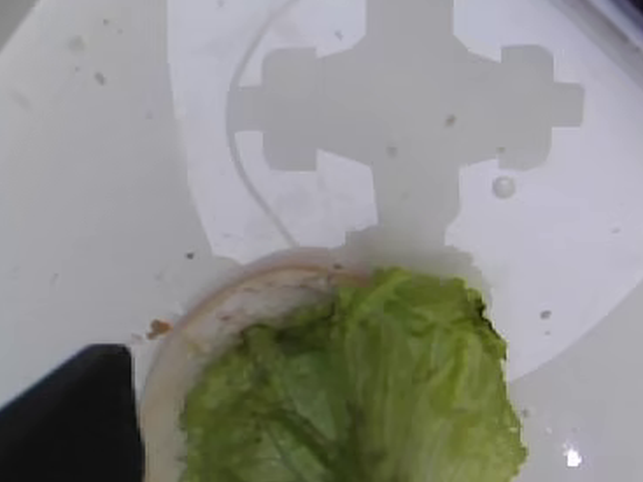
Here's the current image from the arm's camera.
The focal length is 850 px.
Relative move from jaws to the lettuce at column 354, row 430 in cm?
1.4 centimetres left, 5.8 centimetres down and 7.0 centimetres forward, relative to the hand.
